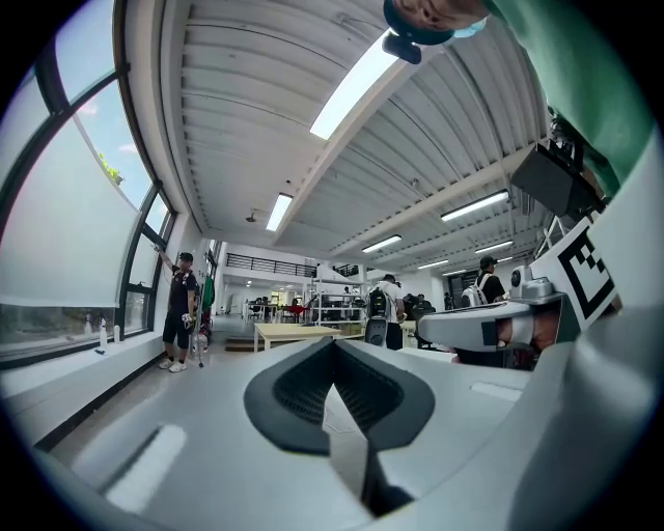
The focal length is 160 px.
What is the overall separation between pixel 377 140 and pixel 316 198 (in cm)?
137.6

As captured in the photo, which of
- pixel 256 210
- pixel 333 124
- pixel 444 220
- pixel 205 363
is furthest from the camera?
pixel 256 210

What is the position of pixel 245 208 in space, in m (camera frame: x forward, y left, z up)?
(2.841, 1.710, 1.093)

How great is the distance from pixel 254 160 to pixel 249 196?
862 mm

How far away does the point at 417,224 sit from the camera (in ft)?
11.04

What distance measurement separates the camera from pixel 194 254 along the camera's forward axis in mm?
2294

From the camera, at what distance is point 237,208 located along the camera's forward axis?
2828 mm

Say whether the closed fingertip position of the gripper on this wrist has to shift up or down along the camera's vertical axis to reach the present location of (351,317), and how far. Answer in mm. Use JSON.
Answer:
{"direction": "down", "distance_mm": 1644}

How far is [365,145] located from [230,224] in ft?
11.18

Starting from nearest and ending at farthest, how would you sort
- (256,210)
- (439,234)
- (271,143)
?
(271,143) → (256,210) → (439,234)

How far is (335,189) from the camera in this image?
2.38 meters

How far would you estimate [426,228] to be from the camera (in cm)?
353.1

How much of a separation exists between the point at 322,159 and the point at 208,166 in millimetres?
1677

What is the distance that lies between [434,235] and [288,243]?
415.5cm

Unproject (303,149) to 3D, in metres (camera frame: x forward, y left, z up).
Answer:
(1.662, 0.332, 1.388)

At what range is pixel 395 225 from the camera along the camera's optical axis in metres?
3.10

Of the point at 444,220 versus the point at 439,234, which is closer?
the point at 444,220

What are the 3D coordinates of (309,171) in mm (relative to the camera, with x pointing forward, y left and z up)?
(2017, 294, 1291)

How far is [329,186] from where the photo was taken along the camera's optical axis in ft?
7.59

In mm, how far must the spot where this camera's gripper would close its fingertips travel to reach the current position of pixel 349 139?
1818

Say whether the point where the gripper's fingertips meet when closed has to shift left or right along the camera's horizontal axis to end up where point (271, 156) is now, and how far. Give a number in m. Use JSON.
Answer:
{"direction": "left", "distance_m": 0.770}

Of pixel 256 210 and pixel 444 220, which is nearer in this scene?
pixel 444 220

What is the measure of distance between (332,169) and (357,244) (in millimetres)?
2406

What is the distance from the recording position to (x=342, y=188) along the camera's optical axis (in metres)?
2.35

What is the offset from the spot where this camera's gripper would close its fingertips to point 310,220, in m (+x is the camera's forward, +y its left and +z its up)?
(3.214, 0.440, 0.987)

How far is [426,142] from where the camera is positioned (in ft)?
4.70

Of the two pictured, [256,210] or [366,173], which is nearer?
[366,173]
